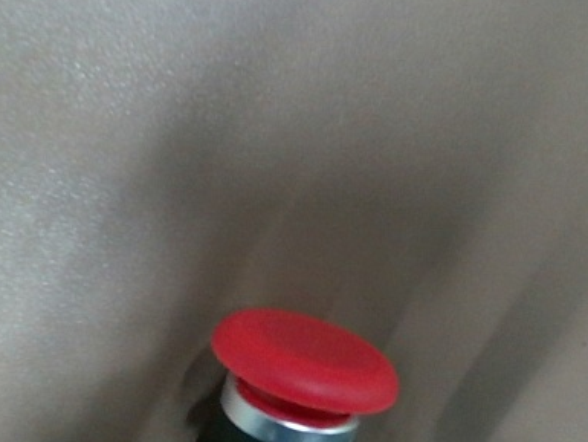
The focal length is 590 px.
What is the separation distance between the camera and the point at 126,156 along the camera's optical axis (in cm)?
12.9

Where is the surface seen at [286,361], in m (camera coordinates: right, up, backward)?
(-0.001, -0.027, -0.111)

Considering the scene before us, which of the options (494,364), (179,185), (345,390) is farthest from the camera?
(494,364)

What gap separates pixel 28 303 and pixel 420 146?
96 mm

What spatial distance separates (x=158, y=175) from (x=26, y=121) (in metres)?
0.029

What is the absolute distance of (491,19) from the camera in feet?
0.464

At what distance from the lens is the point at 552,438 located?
159mm

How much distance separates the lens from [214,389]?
139 mm

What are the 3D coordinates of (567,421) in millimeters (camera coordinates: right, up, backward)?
(75, -55, -159)

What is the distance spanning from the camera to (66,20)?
0.406ft

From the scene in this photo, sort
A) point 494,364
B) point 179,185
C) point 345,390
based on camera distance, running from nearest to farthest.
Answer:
point 345,390
point 179,185
point 494,364

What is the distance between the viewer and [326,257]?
141 mm

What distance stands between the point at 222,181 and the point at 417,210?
0.047 metres

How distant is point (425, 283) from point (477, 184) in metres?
0.027

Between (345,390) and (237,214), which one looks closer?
(345,390)

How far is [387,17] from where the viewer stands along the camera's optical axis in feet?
0.448

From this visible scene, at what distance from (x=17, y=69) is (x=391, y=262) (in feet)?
0.304

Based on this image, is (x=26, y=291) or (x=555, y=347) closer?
(x=26, y=291)

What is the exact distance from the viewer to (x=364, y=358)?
0.388ft

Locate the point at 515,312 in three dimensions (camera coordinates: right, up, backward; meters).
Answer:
(0.057, -0.024, -0.152)

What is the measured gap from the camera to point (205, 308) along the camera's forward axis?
137 mm

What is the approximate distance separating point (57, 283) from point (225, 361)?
0.144ft
